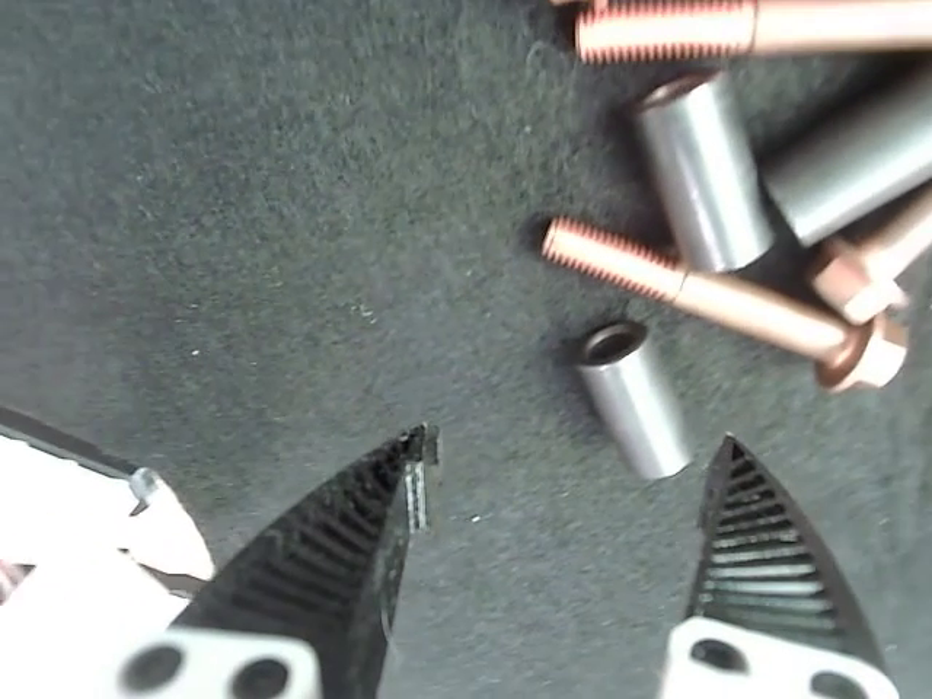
Quick check: width of the loose sleeve at pixel <637, 404>? Edge to edge, the loose sleeve at pixel <637, 404> spans 1.9 cm.
Checking: how far is the loose sleeve at pixel <637, 404> from my camera right now? Along the camera's viewing axis, the loose sleeve at pixel <637, 404> is 16.6 cm out.
Find the real distance, not the image one, between the loose sleeve at pixel <637, 404> and the bolt at pixel <702, 296>. Between the loose sleeve at pixel <637, 404> and the bolt at pixel <702, 296>, the distance is 3.2 cm.
